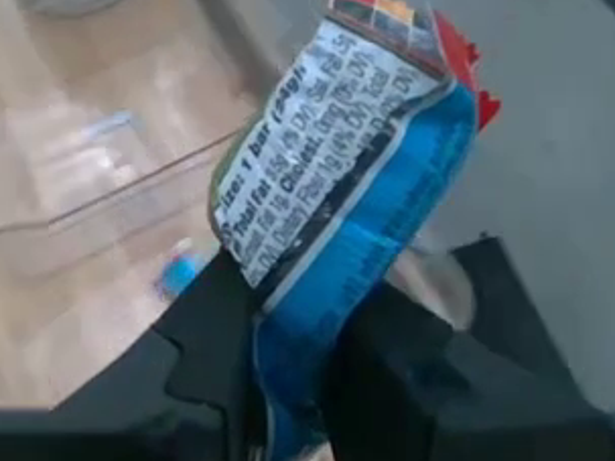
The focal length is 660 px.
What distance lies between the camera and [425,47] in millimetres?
84

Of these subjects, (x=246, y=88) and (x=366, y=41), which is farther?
(x=246, y=88)

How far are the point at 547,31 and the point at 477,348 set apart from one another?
1.84m

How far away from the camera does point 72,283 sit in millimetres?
450

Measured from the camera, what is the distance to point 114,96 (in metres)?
0.52

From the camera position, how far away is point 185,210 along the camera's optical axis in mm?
487

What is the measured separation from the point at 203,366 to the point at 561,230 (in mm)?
1539

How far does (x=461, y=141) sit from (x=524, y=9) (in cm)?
185.6

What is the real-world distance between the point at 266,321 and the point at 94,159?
1.443 feet

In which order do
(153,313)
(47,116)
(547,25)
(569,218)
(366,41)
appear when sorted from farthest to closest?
(547,25)
(569,218)
(47,116)
(153,313)
(366,41)

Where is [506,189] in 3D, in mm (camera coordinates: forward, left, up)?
(1530, -431, 94)

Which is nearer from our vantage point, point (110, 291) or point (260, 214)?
point (260, 214)

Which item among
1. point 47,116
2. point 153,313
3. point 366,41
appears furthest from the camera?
point 47,116

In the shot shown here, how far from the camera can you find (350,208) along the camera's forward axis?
0.279ft

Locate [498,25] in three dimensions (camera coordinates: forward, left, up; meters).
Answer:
(1.733, -0.481, 0.529)

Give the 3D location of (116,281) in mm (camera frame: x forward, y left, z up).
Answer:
(456, 136, -36)

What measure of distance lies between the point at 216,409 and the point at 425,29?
0.05 m

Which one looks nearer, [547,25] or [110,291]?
[110,291]

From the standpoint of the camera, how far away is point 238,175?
0.09 meters

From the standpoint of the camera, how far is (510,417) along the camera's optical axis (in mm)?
63

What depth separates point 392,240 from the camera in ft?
0.28

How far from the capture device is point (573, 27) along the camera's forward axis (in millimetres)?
1759
